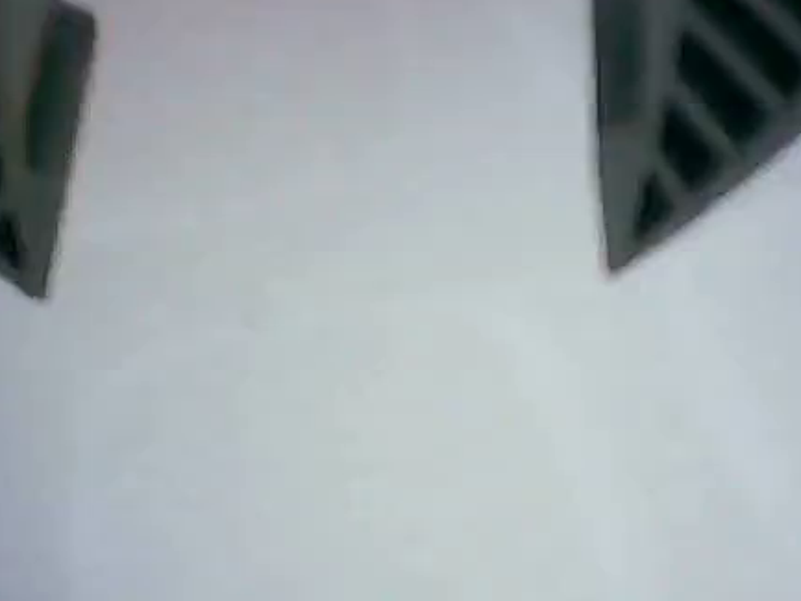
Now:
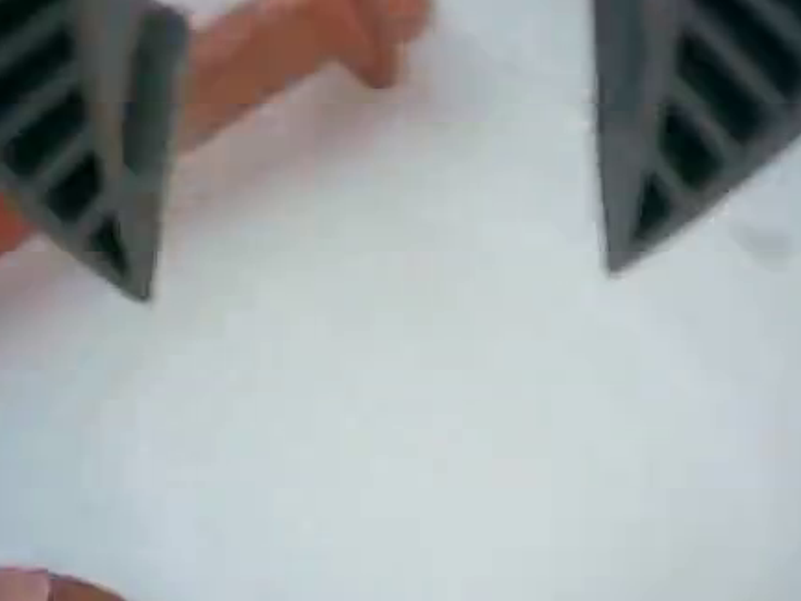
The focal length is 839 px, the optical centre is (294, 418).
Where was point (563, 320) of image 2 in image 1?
[265, 84]
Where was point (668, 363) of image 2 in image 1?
[371, 161]
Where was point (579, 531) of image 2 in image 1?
[273, 339]
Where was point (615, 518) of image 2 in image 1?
[309, 331]
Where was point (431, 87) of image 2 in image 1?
out of view
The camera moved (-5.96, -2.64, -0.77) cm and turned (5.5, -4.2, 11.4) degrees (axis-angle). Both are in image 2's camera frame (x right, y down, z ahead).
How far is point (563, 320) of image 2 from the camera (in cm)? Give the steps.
Match in image 1: (265, 84)
Lens distortion: small
Corrected for the turn = (265, 84) rotated by (-5.5, 4.2, -11.4) degrees = (271, 180)
Parallax in x = 271 − 563 = -292 px
Pixels from centre = 271 − 294 = -23 px
Depth = (focal length × move right − pixels from centre × move ahead) ÷ parallax = (839 × (-5.96) − (-23) × (-0.77)) ÷ (-292) = (-5000.44 − 17.71) ÷ (-292) = -5018.15 ÷ (-292) = 17.2 cm
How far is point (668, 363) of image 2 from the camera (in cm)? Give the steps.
Match in image 1: (371, 161)
Lens distortion: small
Corrected for the turn = (371, 161) rotated by (-5.5, 4.2, -11.4) degrees = (387, 229)
Parallax in x = 387 − 668 = -281 px
Pixels from centre = 387 − 294 = 93 px
Depth = (focal length × move right − pixels from centre × move ahead) ÷ parallax = (839 × (-5.96) − 93 × (-0.77)) ÷ (-281) = (-5000.44 − (-71.61)) ÷ (-281) = -4928.83 ÷ (-281) = 17.5 cm
